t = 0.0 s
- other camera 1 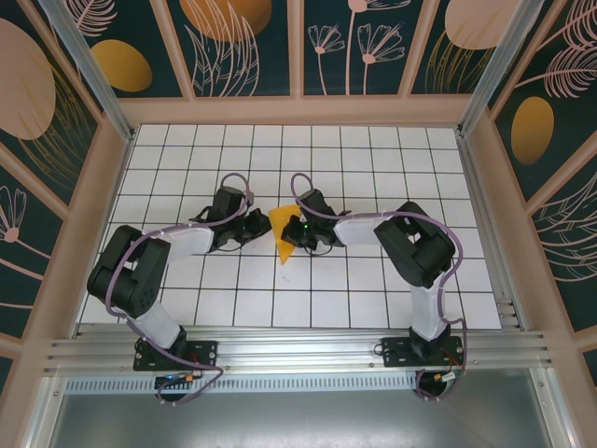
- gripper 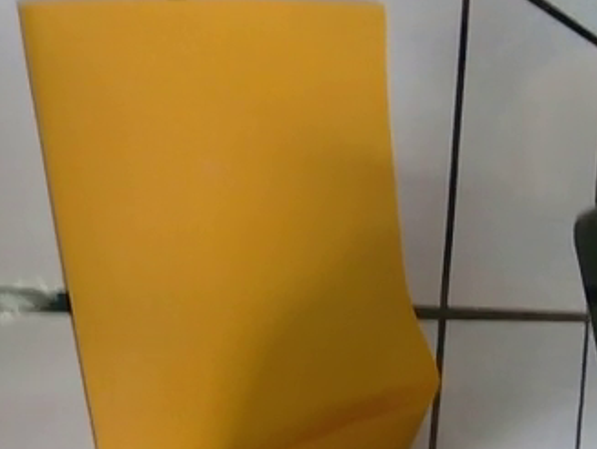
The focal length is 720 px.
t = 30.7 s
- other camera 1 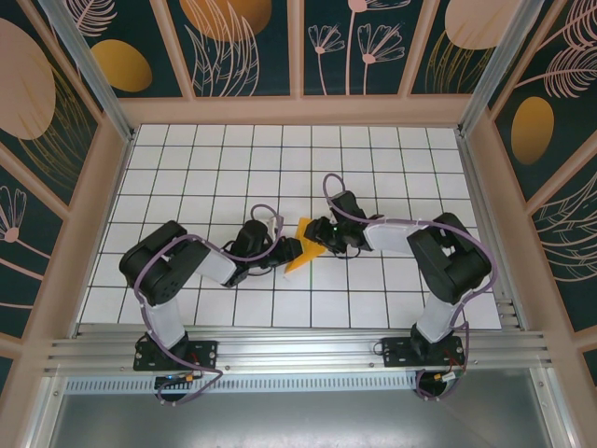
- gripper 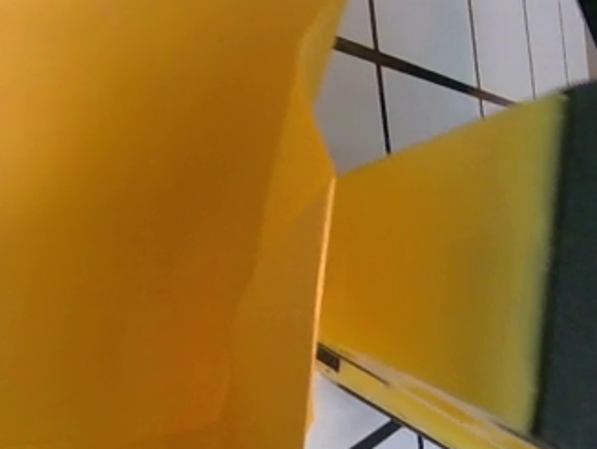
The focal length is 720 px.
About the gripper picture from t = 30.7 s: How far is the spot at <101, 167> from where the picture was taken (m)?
0.109
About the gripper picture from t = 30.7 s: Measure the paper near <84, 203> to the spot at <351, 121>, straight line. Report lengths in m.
0.098
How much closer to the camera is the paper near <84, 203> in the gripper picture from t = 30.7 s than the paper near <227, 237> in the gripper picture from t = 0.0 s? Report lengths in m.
0.040
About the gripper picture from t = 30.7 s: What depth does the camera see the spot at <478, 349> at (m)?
0.075
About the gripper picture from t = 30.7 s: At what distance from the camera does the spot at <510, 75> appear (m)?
0.343
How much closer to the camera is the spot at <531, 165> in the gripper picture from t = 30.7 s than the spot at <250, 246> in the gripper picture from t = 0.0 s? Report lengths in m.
0.073
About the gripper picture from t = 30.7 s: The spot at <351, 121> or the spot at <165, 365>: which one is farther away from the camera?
spot at <351, 121>
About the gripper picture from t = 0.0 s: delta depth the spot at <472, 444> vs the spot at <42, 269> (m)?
0.102
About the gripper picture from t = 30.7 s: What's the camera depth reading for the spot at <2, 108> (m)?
0.094
